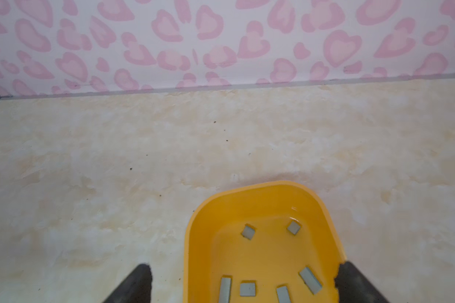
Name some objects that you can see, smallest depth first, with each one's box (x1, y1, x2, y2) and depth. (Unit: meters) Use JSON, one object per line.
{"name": "small gray block", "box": [299, 266, 322, 295], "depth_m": 0.292}
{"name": "small gray block", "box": [240, 282, 256, 297], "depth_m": 0.292}

